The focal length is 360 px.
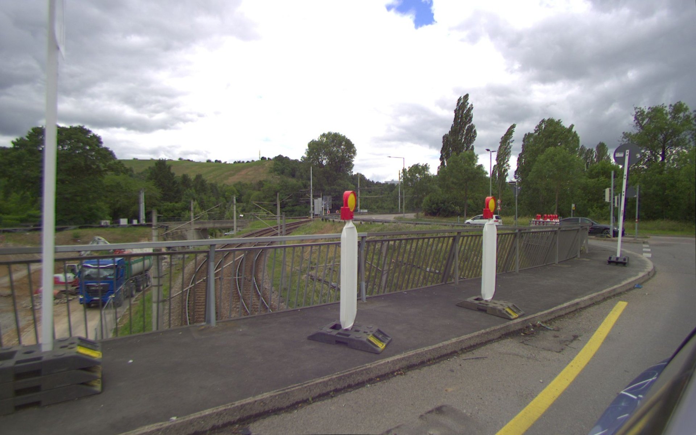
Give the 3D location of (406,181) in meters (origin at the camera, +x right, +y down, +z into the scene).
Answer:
(10.28, -4.92, 58.42)

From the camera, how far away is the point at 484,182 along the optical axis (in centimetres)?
5218

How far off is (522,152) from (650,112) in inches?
1184

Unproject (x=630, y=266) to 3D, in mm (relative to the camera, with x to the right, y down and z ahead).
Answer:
(6999, 1258, 8759)

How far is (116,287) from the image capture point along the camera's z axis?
27.2m

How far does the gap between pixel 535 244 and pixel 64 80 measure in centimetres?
911

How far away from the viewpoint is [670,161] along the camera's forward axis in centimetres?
4731

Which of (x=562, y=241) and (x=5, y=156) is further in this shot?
(x=5, y=156)

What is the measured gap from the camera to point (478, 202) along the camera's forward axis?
64.7 meters

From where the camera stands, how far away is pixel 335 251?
106ft

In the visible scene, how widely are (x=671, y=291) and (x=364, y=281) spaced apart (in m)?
18.5

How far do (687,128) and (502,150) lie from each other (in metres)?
25.9

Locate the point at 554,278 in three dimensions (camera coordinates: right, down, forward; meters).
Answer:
(4.13, 1.23, 7.05)

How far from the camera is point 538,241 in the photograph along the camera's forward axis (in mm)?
8639

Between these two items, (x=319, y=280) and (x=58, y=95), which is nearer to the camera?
(x=58, y=95)

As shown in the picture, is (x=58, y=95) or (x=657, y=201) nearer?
(x=58, y=95)

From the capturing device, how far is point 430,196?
69073 mm

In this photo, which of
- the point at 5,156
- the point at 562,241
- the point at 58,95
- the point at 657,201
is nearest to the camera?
the point at 58,95

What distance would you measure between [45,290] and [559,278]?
36495 millimetres

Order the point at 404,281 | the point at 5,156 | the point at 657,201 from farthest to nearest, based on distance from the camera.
the point at 5,156 → the point at 657,201 → the point at 404,281

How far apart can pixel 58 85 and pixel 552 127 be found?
7262 cm

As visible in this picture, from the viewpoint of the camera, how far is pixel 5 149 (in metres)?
66.9

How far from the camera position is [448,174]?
5255 cm
